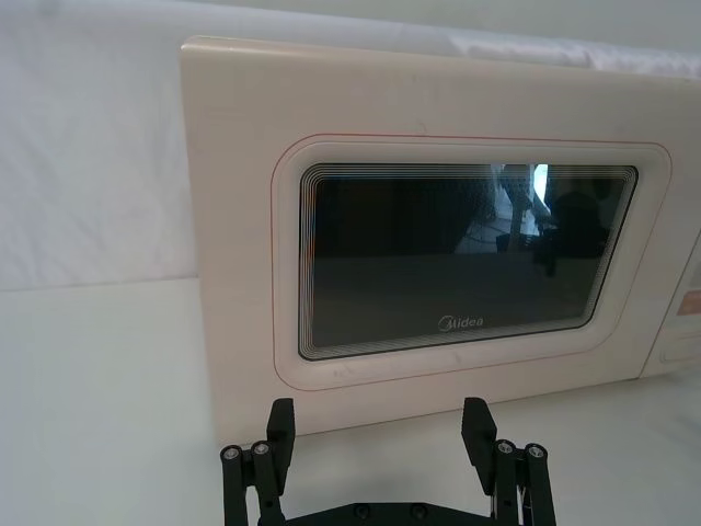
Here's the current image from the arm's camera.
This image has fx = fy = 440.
The camera is separated from the spot at pixel (618, 182) by 28.1 cm.
The image puts the spot at pixel (433, 185) at a depth of 24.6 cm.
The z-distance from the camera to the spot at pixel (11, 312) is 43.5 cm.
In camera coordinates, the spot at pixel (10, 156) has a depth of 42.2 cm.
Measured in 3D, the distance from the spot at pixel (299, 205) to the spot at pixel (10, 156) is 37.4 cm.
Of the spot at pixel (58, 330) and the spot at pixel (299, 205), the one farther from the camera is the spot at pixel (58, 330).
From the lens, the spot at pixel (594, 136) is about 25.5 cm away.
